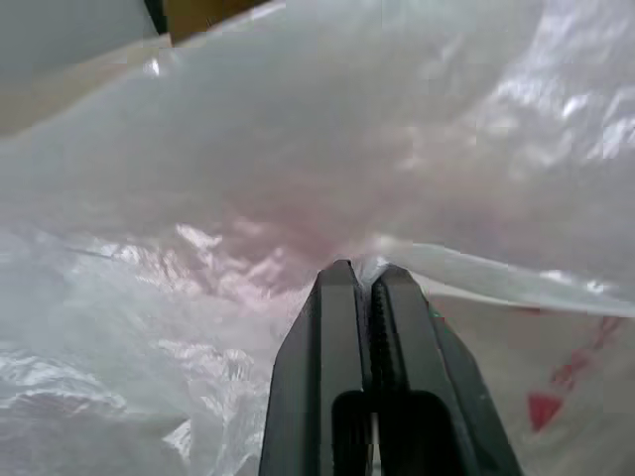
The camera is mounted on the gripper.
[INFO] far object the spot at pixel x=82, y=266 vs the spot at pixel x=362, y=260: the spot at pixel x=82, y=266
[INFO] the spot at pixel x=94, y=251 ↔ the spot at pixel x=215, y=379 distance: 78 mm
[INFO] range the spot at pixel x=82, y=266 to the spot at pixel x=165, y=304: 37 mm
